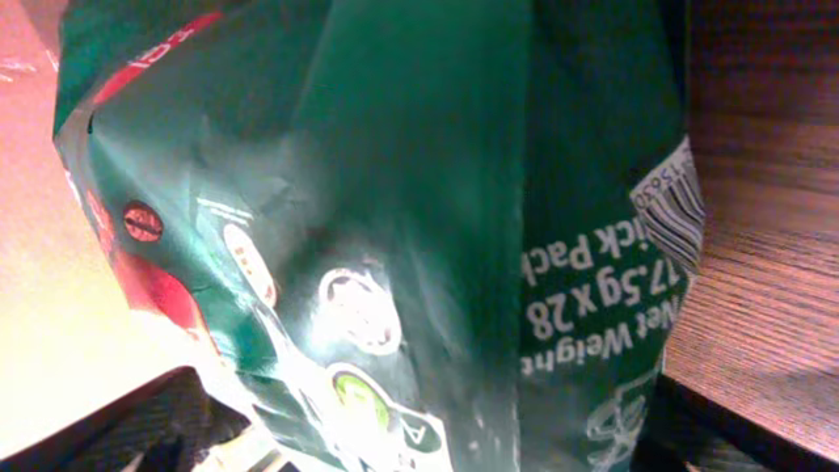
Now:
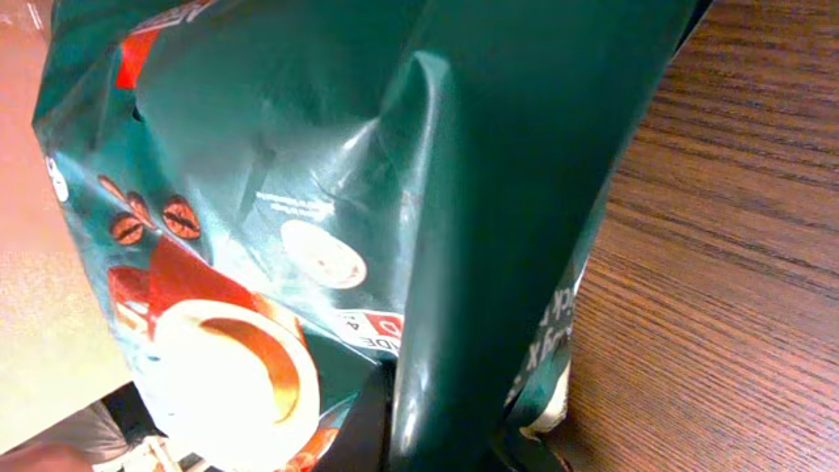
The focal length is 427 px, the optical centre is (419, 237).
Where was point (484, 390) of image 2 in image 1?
moved
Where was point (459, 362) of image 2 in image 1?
moved
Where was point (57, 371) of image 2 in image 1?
[115, 381]
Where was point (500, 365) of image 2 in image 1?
moved
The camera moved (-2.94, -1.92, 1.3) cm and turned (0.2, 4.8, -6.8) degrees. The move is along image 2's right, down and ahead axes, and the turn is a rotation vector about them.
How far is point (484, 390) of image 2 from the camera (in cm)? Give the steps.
In image 1: it moved, so can't triangulate
Estimated depth ≈ 6.4 cm
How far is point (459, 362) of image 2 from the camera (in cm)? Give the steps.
In image 1: it moved, so can't triangulate
Estimated depth ≈ 6.3 cm
